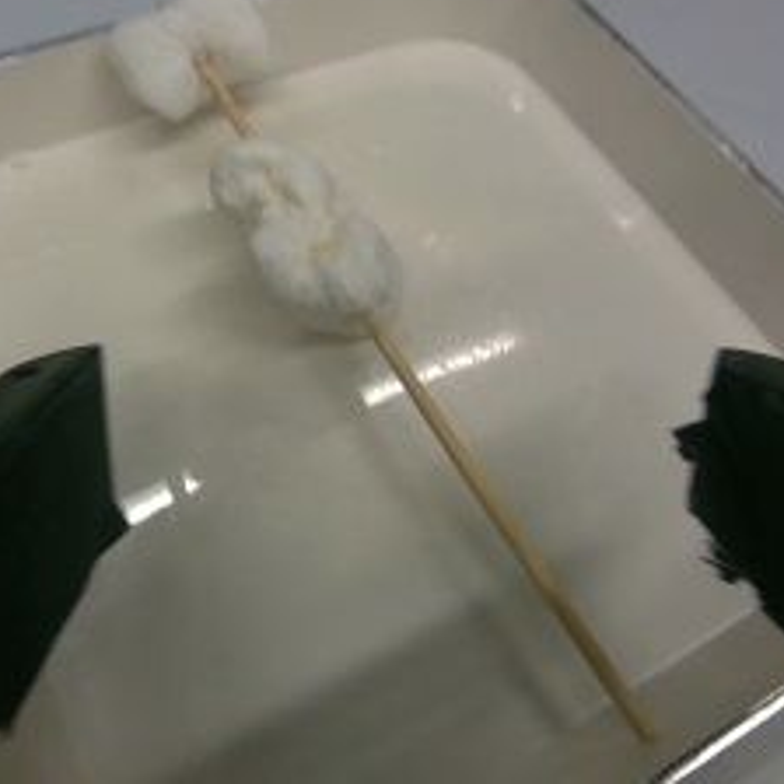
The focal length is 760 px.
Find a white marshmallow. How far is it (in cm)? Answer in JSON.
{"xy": [204, 26], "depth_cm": 14.3}
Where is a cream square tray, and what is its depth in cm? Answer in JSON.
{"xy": [313, 638], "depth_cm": 10.9}
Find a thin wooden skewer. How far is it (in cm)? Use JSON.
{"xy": [463, 460], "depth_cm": 11.5}
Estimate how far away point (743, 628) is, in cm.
11.3
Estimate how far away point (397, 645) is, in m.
0.110
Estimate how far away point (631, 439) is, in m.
0.128
